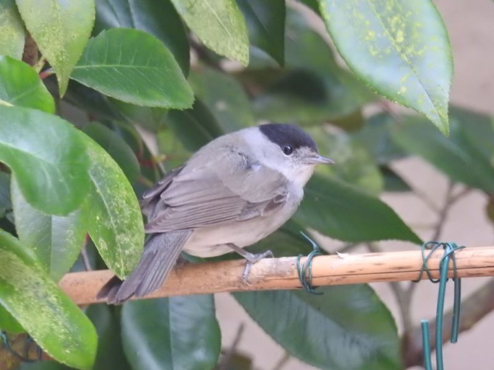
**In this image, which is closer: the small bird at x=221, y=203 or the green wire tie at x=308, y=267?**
The green wire tie.

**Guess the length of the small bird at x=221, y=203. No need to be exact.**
13 cm.

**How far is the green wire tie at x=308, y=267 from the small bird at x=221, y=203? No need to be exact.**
11 cm.

